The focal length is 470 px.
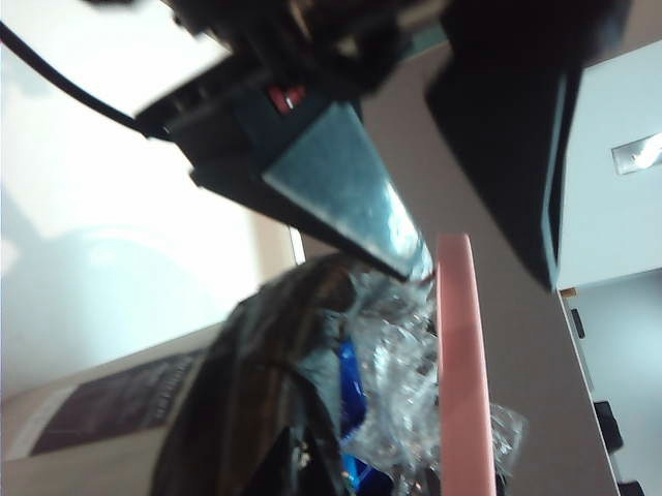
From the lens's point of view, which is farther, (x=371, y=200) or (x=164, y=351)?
(x=164, y=351)

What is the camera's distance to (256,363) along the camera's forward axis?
164mm

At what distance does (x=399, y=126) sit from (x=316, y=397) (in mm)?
538

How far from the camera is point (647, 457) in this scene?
469.5 centimetres

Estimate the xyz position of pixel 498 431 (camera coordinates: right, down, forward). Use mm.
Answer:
(84, 96, 245)

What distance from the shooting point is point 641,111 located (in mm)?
1627

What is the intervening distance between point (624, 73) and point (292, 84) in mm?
1818

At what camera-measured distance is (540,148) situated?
3.34 inches

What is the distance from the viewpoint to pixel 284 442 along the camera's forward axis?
0.09 m

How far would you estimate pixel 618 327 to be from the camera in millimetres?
4932

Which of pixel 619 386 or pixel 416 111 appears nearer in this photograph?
pixel 416 111

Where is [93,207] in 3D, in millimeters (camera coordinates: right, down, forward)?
(-223, -36, 433)

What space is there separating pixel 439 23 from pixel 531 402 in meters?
0.56

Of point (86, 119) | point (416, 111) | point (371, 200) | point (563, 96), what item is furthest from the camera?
point (416, 111)

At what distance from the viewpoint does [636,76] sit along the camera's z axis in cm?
157.0

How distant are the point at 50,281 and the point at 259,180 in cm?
32.9

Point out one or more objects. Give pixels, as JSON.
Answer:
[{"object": "ring lid", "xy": [459, 363]}]

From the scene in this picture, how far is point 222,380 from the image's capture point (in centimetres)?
17.0
